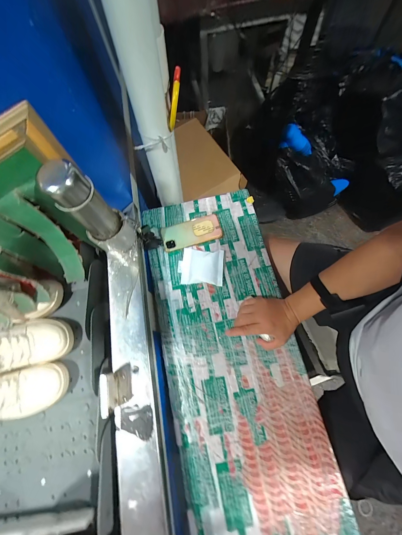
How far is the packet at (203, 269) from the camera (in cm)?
59.0
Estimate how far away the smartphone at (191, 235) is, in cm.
62.3
